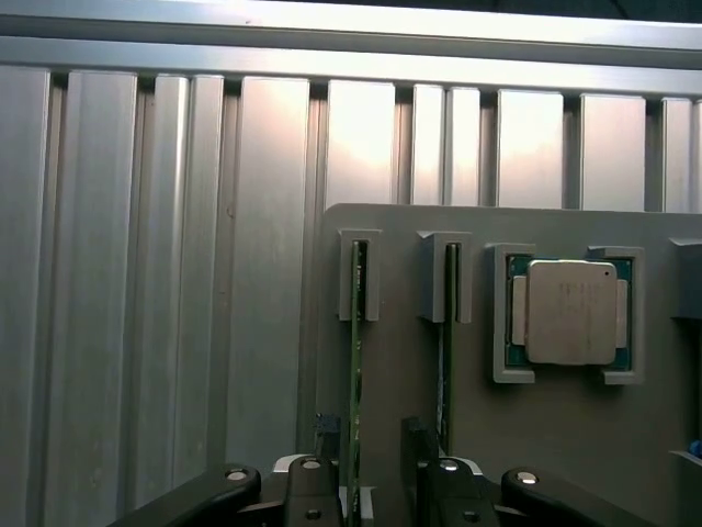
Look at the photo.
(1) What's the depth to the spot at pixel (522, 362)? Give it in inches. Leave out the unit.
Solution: 7.1
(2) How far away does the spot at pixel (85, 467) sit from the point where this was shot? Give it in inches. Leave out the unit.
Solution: 7.5
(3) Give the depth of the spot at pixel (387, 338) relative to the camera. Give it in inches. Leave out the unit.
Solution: 7.4
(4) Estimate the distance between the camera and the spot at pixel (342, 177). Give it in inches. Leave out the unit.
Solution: 7.8
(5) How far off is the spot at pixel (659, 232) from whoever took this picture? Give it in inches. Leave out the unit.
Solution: 7.7
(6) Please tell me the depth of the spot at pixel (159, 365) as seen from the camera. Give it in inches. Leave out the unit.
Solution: 7.6
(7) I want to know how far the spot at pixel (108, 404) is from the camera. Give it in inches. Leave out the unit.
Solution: 7.6
